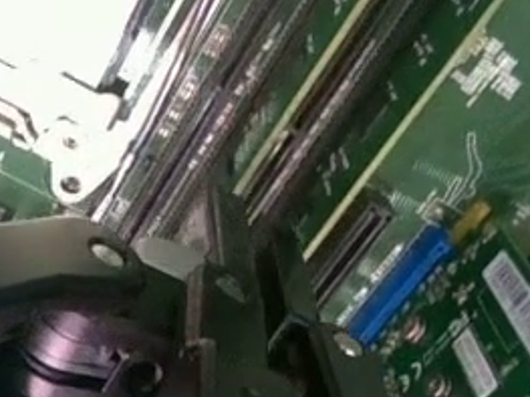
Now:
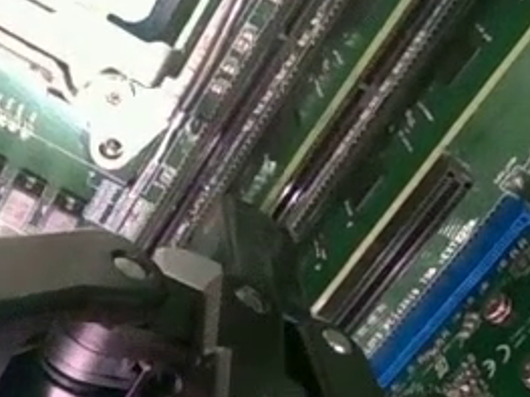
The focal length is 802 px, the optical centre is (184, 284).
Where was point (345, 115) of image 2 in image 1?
[279, 156]
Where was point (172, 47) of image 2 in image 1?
[121, 97]
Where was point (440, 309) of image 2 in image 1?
[370, 325]
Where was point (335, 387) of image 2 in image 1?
on the gripper
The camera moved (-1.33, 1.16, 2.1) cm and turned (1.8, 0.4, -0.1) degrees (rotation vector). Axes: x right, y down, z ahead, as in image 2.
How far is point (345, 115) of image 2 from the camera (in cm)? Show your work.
Match in image 1: (279, 156)
Lens distortion: small
Corrected for the turn = (279, 156) rotated by (-1.8, -0.4, 0.1) degrees = (273, 182)
Shift in x = 273 - 345 = -72 px
Pixels from centre = 273 - 184 = 89 px
Depth = (focal length · move right - pixels from centre · move ahead) / shift = (802 · (-1.33) - 89 · 2.1) / (-72) = (-1066.66 - 186.9) / (-72) = -1253.56 / (-72) = 17.4 cm
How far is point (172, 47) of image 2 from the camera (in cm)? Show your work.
Match in image 1: (121, 97)
Lens distortion: small
Corrected for the turn = (121, 97) rotated by (-1.8, -0.4, 0.1) degrees = (116, 123)
Shift in y = 123 - 47 = 76 px
Pixels from centre = 123 - 284 = -161 px
Depth = (focal length · move down - pixels from centre · move ahead) / shift = (802 · 1.16 - (-161) · 2.1) / 76 = (930.32 - (-338.1)) / 76 = 1268.42 / 76 = 16.7 cm
